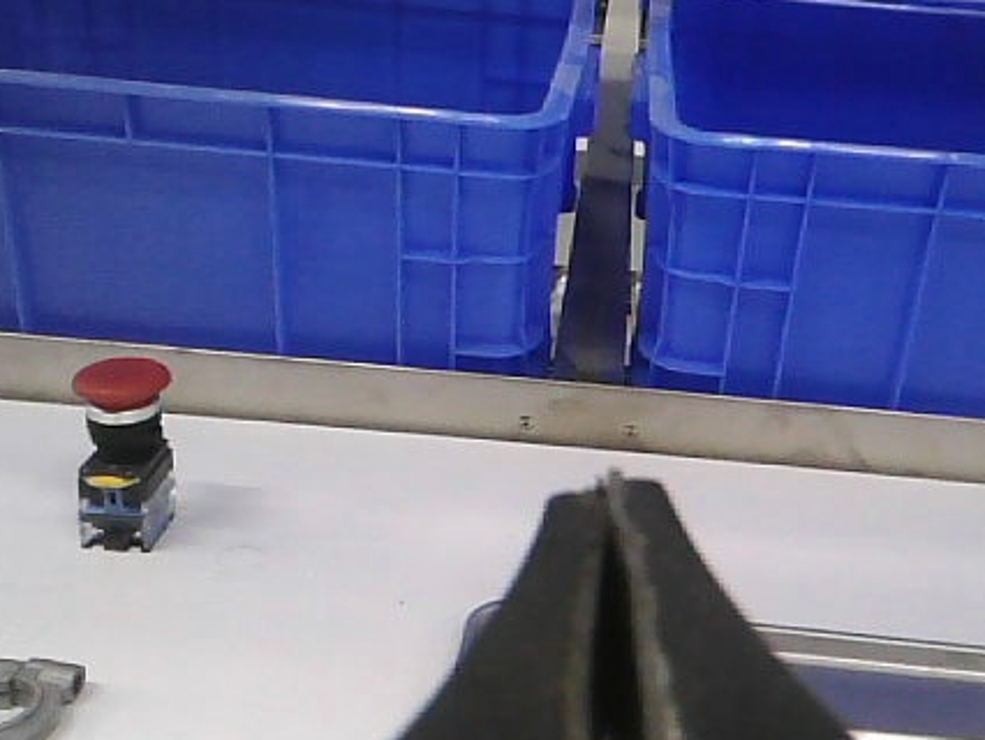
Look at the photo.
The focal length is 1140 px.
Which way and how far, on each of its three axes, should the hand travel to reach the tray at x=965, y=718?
13.4 centimetres right, 23.5 centimetres down, 24.0 centimetres forward
